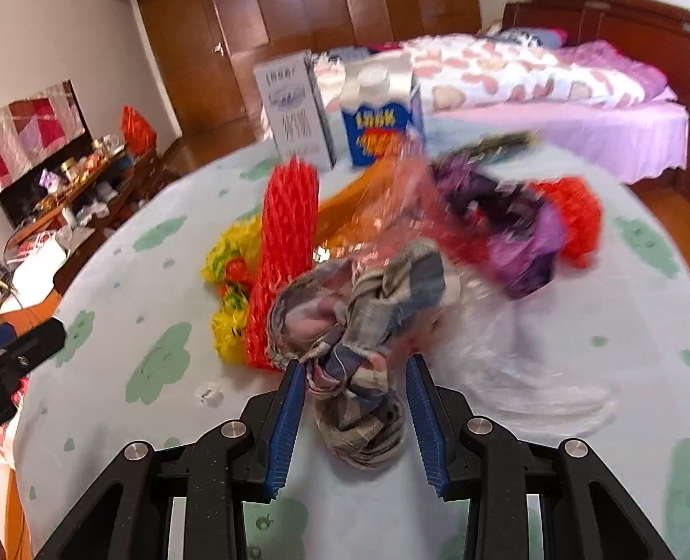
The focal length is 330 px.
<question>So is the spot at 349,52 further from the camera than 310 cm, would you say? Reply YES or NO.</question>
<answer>NO</answer>
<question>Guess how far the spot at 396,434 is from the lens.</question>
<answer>Around 12 cm</answer>
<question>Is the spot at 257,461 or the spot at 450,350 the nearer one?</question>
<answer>The spot at 257,461</answer>
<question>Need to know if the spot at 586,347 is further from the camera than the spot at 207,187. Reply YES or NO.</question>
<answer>NO</answer>
